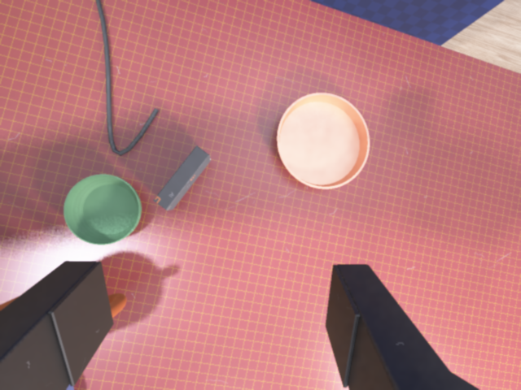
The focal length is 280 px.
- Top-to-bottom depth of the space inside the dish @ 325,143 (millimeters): 12
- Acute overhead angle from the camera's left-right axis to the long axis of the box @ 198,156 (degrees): 54
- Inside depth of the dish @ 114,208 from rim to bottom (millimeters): 18
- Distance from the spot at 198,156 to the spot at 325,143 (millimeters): 140
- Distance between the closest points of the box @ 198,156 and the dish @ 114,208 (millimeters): 15
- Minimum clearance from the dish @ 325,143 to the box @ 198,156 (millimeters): 70
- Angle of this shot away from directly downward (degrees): 9
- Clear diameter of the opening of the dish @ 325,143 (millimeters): 98
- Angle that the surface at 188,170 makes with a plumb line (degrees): 90
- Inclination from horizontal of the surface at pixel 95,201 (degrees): 0
